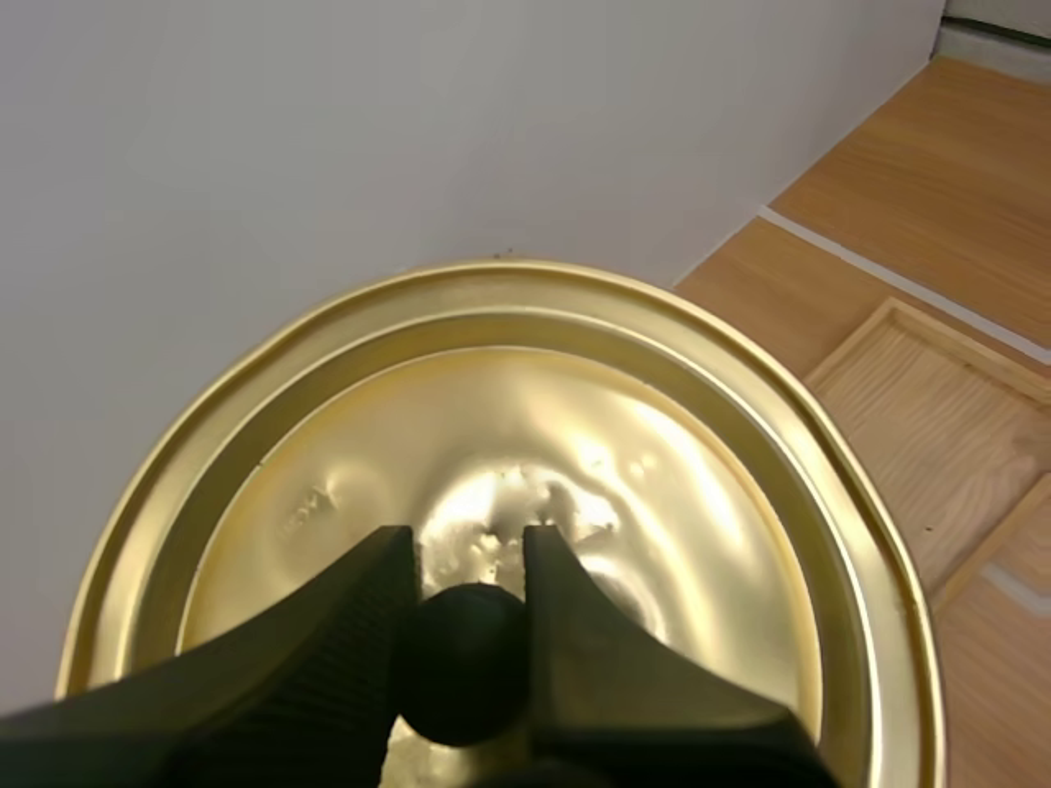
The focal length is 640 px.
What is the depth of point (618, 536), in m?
0.135
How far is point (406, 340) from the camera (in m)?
0.145
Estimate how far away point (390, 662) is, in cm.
11.1
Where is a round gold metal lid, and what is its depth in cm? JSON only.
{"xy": [468, 403], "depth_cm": 14.5}
